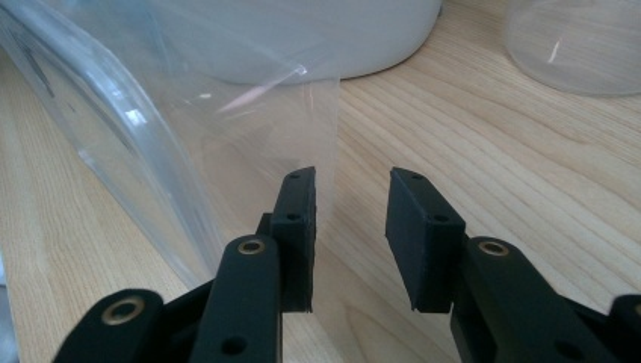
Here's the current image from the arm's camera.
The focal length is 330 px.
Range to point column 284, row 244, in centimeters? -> 7.5 cm
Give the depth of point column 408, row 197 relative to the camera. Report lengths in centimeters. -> 8.7 cm
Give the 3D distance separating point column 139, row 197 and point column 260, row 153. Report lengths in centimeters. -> 7.2 cm
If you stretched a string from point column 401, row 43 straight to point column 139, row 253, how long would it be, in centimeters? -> 17.9 cm
